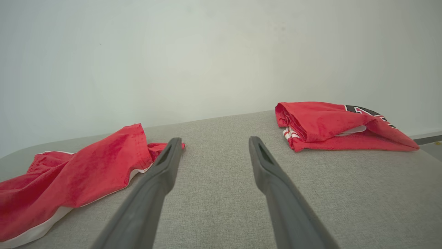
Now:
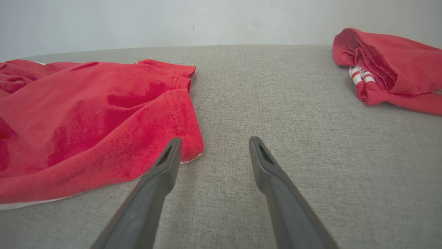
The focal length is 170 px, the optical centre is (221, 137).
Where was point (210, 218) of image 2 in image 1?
[206, 238]
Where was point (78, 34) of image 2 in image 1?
[83, 122]
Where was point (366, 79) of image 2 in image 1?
[292, 135]
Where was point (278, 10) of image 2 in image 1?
[238, 89]
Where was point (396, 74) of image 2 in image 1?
[306, 131]
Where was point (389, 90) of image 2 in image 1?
[306, 141]
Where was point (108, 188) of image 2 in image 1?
hidden
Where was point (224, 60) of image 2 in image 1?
[204, 133]
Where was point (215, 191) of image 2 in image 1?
[207, 222]
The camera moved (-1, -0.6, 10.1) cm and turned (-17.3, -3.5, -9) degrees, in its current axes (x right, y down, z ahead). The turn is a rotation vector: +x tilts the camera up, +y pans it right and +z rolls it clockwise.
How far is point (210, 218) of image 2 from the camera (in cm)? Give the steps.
In image 1: (206, 238)
Lens distortion: small
Without the rotation = (206, 238) rotated by (17.3, 3.5, 9) degrees = (208, 175)
Shift in y = 175 - 218 = -43 px
Pixels from centre = 175 - 137 = 38 px
Depth = (focal length * move down - pixels from centre * move ahead) / shift = (170 * (-0.6) - 38 * 10.1) / (-43) = (-102 - 383.8) / (-43) = -485.8 / (-43) = 11.3 cm
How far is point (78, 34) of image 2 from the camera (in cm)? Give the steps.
In image 1: (83, 122)
Lens distortion: too large to triangulate
Depth ~ 51.7 cm
